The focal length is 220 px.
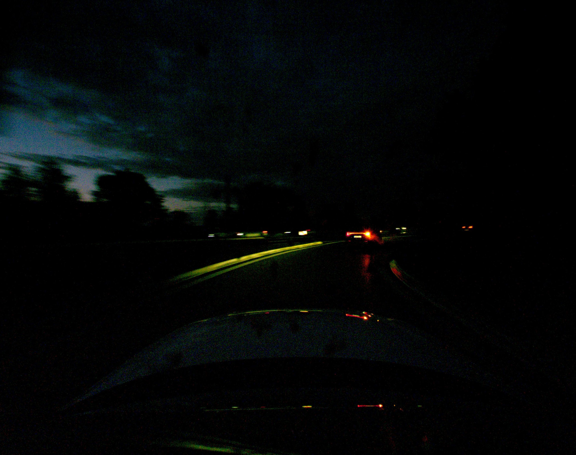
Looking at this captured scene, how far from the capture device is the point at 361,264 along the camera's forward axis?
891 cm

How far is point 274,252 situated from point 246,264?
3881mm

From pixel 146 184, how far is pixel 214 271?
3981 cm

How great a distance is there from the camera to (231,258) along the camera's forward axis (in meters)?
9.46

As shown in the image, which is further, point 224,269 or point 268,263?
point 268,263

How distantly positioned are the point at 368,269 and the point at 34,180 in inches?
1917

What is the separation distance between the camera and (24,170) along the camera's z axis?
106 feet

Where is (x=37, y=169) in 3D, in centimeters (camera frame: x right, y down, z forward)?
(-3851, -852, 3264)

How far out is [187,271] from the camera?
21.8 feet

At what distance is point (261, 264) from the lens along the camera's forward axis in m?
8.87

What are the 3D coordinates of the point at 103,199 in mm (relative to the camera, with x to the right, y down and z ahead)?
(-31367, -4374, 35822)

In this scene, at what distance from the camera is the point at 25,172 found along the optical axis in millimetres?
32551

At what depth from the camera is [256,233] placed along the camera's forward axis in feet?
107

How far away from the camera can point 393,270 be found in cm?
760

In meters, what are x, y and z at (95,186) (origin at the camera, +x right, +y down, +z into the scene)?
(-31.84, -6.39, 34.96)

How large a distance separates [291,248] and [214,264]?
7222 mm

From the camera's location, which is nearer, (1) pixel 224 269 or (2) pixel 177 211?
(1) pixel 224 269

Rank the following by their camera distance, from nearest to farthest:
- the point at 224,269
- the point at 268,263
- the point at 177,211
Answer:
the point at 224,269 → the point at 268,263 → the point at 177,211

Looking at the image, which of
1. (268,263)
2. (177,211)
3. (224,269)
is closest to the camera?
(224,269)

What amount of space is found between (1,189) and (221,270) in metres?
42.8

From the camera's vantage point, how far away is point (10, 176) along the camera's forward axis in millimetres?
30647

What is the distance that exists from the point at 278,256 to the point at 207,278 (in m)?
5.25
